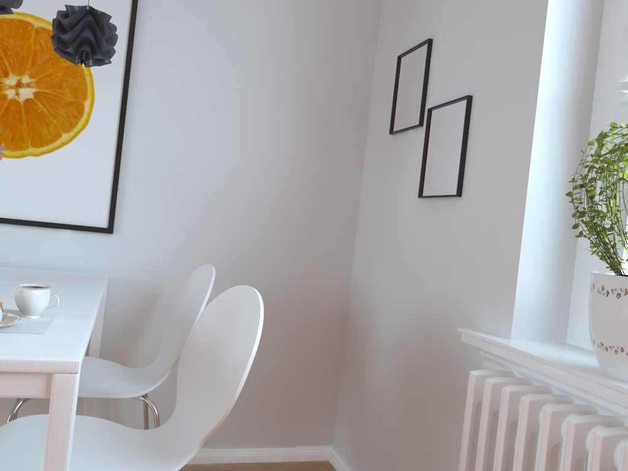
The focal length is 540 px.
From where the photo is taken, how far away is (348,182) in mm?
2466

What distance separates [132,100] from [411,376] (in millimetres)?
1507

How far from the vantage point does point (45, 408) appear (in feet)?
6.98

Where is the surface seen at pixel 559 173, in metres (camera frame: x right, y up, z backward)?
(0.71, 0.15, -1.47)

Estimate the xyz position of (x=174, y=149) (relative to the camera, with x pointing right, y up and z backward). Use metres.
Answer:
(-0.51, 0.33, -2.23)

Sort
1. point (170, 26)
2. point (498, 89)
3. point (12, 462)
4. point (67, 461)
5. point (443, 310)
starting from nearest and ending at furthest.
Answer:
point (67, 461)
point (12, 462)
point (498, 89)
point (443, 310)
point (170, 26)

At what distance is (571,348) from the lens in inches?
55.6

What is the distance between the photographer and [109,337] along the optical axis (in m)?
2.19

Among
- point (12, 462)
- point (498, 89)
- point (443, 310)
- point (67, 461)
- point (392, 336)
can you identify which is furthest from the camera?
point (392, 336)

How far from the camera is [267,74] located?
234cm

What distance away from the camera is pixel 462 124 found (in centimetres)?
174

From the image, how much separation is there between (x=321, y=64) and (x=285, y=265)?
0.90 meters

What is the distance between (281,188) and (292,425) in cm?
106

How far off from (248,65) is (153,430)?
59.5 inches

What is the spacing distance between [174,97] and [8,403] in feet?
4.46

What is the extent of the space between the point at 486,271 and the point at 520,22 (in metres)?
0.71

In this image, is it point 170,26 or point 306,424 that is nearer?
point 170,26

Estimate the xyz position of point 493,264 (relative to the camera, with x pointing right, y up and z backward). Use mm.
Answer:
(554, -100, -1538)

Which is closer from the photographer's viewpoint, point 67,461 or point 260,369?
point 67,461

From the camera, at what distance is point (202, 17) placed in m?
2.25

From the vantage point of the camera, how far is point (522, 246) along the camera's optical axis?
1439 mm

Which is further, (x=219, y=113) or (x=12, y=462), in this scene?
(x=219, y=113)

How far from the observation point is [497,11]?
5.38 feet
